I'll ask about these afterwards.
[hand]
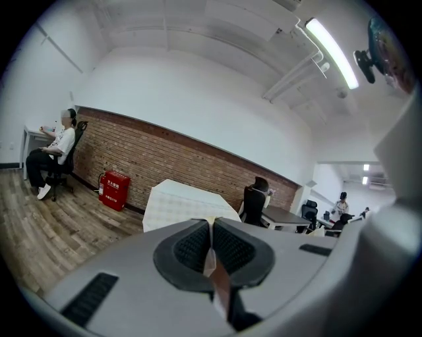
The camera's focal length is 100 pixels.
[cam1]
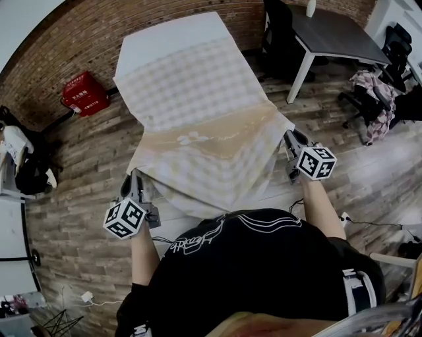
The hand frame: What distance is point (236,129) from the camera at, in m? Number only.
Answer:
1.55
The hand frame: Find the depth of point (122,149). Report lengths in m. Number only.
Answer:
1.31
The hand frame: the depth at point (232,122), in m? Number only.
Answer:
1.53
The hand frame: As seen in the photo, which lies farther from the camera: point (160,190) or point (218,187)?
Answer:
point (218,187)
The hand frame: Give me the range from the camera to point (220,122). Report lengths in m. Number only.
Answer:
1.49
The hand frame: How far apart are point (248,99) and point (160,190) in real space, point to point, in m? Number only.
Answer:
2.05
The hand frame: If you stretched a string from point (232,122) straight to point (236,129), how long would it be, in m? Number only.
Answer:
0.13
